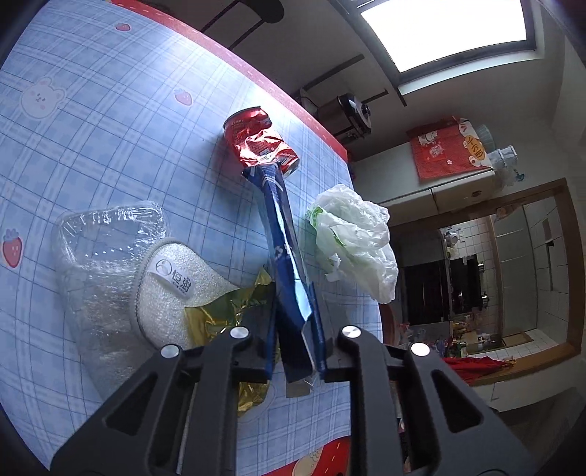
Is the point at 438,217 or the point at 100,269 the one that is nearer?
the point at 100,269

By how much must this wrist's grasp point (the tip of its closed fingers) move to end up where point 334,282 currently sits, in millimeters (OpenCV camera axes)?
(69, 45, 241)

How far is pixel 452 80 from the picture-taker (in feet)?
3.147

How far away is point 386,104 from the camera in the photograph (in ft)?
4.225

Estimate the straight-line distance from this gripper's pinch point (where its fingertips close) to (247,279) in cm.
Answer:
12.5

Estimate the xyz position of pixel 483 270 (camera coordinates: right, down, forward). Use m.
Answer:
(2.996, 0.554, 2.583)

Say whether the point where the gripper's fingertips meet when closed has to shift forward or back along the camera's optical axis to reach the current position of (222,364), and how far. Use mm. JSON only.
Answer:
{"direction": "back", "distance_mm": 73}

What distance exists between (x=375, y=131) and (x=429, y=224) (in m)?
0.975

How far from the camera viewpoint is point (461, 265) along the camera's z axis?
9.255ft

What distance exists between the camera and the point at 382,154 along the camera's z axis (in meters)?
1.611

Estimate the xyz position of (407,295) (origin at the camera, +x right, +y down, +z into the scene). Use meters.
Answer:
(1.724, 0.921, 3.033)

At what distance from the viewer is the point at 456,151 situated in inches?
46.95

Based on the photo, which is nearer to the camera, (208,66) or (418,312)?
(208,66)

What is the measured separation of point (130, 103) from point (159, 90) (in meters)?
0.045

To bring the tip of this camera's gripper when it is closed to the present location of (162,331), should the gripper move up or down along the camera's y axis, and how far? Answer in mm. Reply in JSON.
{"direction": "down", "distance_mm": 29}

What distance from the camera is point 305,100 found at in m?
1.148

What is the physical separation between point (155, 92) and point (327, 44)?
1.134m

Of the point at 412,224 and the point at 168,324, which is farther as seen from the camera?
the point at 412,224

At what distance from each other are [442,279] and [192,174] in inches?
135.08

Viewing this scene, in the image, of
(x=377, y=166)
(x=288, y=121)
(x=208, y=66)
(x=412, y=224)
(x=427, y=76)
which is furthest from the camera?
(x=412, y=224)

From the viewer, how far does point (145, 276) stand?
123mm

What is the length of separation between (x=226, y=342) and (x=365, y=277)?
21.3cm

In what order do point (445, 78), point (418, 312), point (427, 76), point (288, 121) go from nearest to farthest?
point (288, 121)
point (445, 78)
point (427, 76)
point (418, 312)

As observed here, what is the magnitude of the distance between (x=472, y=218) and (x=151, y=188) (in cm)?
228.9

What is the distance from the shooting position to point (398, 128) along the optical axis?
1509 mm

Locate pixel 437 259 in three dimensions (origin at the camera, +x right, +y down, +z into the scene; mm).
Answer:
(2098, 358, 2809)

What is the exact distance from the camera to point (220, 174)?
9.69 inches
